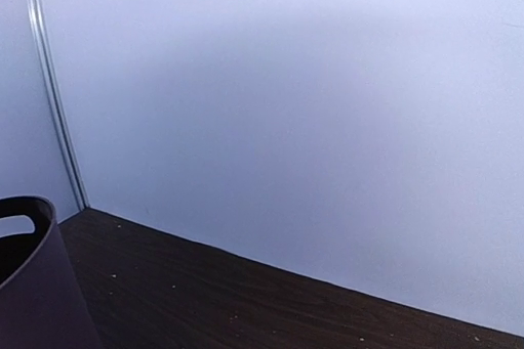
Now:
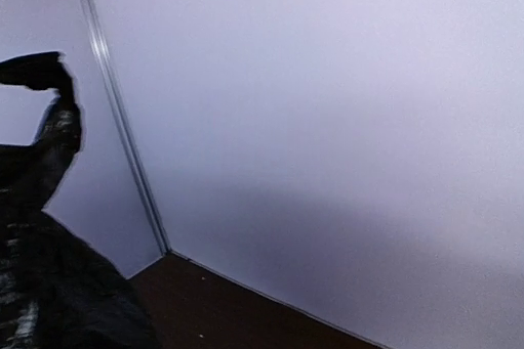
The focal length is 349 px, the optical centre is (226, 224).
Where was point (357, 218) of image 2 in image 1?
[274, 127]
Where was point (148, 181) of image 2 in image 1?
[67, 131]
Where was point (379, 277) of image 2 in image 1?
[301, 192]
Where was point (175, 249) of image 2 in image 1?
[93, 205]
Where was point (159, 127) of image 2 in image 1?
[82, 68]
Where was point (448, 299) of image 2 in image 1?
[377, 207]
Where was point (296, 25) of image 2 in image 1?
out of view
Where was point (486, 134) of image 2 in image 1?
[399, 23]
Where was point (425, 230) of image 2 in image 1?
[345, 130]
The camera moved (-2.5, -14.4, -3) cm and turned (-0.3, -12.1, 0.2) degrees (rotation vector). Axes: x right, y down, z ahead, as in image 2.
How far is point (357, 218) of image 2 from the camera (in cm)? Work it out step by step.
Same point in image 1: (274, 127)
Lens distortion: too large to triangulate
Estimated depth ≈ 52.4 cm
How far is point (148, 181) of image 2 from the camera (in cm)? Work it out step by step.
Same point in image 1: (67, 131)
Lens distortion: too large to triangulate
Estimated depth ≈ 101.4 cm
